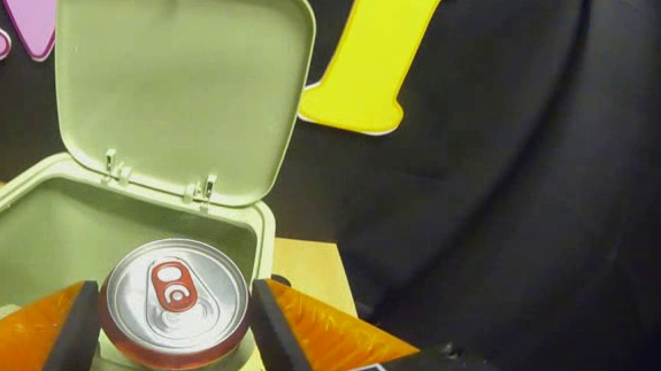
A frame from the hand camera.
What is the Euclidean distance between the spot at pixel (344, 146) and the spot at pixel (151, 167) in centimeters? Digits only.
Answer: 30.9
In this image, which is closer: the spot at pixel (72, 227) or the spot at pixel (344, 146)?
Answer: spot at pixel (72, 227)
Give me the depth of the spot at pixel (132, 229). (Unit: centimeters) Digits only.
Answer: 31.9
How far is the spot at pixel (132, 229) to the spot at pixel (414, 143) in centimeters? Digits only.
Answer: 41.4
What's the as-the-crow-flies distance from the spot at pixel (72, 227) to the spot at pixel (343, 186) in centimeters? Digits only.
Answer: 40.2
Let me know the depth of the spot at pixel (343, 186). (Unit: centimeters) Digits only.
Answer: 59.3
